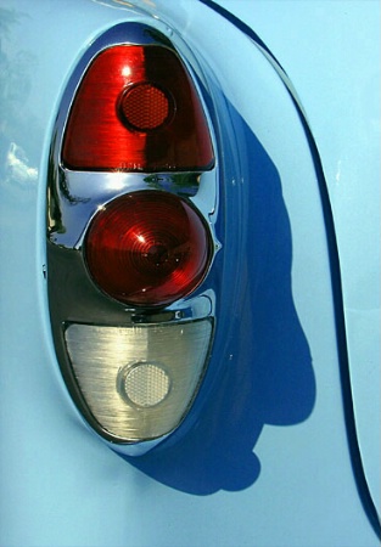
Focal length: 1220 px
* **depth of the tail light assembly at (134, 235):** 79.7 cm
* **the clear backup light lens at (139, 374) z-depth:** 82.6 cm
* **viewer distance to the red tail light lens at (136, 114):** 80.3 cm
* **viewer distance to the chrome bezel at (101, 192):** 80.3 cm
* **the red dome lens at (147, 248) depth estimate:** 79.8 cm
* **the red dome lens at (147, 248) to the clear backup light lens at (139, 374) straight line:** 9.0 cm
* **viewer distance to the point at (151, 438):** 84.5 cm
